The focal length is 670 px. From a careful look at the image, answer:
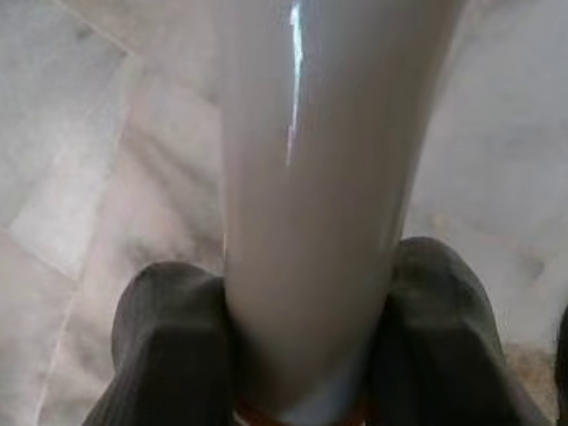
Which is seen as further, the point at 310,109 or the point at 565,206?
the point at 565,206

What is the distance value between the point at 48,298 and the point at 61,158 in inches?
5.14

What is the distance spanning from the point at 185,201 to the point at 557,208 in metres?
0.348

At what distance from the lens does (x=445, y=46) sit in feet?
0.232

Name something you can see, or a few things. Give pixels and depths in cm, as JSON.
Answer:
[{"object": "beige handle", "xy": [315, 163], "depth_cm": 6.5}]

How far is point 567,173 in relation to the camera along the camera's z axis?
2.106ft

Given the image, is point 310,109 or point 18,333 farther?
point 18,333

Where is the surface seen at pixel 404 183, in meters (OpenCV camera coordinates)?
(0.013, -0.003, 0.076)

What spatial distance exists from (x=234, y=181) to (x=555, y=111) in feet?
2.070

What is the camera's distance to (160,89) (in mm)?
614

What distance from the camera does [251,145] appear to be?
0.066 m

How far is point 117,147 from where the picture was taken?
2.010 feet

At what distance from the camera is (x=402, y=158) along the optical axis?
0.235 feet

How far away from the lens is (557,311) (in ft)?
2.110

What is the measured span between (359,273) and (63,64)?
1.942 feet

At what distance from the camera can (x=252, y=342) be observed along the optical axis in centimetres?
8.1

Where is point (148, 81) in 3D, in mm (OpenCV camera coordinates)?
(-124, -120, 614)
